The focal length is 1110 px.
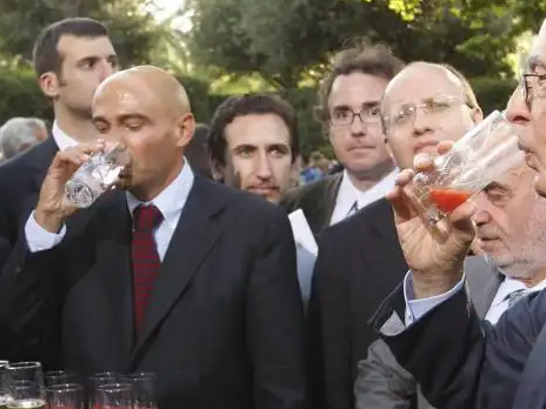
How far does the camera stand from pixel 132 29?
139 ft

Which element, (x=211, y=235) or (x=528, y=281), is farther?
(x=211, y=235)

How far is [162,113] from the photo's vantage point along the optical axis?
408 centimetres

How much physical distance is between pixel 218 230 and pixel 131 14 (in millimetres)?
39863

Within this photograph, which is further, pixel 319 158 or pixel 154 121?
pixel 319 158

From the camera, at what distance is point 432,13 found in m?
31.9

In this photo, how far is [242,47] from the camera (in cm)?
3876

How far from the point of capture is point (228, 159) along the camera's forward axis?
5.73 meters

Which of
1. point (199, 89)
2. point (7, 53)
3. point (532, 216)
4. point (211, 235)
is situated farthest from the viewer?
point (7, 53)

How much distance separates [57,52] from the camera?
678 cm

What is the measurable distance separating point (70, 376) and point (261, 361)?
78 centimetres

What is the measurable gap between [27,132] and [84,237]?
7239 mm

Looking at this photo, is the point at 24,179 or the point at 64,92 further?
the point at 64,92

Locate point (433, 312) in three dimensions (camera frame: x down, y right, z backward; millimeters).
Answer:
(257, 383, -2647)

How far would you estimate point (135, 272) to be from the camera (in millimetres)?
4017

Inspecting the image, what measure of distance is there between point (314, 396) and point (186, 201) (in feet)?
2.99

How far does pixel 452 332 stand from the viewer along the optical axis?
2.65 meters

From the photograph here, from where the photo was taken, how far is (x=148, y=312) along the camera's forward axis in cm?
390

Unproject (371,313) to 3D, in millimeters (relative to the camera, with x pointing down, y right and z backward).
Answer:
(398, 359, -4051)

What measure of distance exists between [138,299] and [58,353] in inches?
15.5

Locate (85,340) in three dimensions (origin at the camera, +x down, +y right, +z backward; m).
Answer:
(0.49, -0.67, -3.96)

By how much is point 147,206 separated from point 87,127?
254 centimetres

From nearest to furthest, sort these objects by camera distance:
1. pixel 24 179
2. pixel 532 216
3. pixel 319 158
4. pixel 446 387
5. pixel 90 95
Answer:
pixel 446 387 < pixel 532 216 < pixel 24 179 < pixel 90 95 < pixel 319 158
